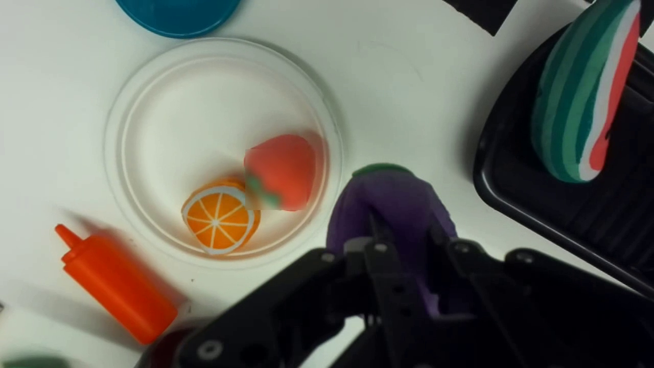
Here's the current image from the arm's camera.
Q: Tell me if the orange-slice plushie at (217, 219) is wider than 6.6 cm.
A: no
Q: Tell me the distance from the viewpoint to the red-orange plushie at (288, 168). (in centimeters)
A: The camera is separated from the red-orange plushie at (288, 168) by 26.2 cm.
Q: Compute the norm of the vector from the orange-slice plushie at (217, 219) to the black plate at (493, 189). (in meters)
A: The 3D distance between the orange-slice plushie at (217, 219) and the black plate at (493, 189) comes to 0.209 m.
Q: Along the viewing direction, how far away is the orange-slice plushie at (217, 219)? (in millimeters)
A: The orange-slice plushie at (217, 219) sits 262 mm from the camera.
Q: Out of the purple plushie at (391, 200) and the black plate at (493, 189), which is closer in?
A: When the purple plushie at (391, 200) and the black plate at (493, 189) are compared by distance to the camera, the closer is the purple plushie.
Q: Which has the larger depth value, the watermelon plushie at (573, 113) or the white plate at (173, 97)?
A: Of the two, the watermelon plushie at (573, 113) and the white plate at (173, 97), the farther is the white plate.
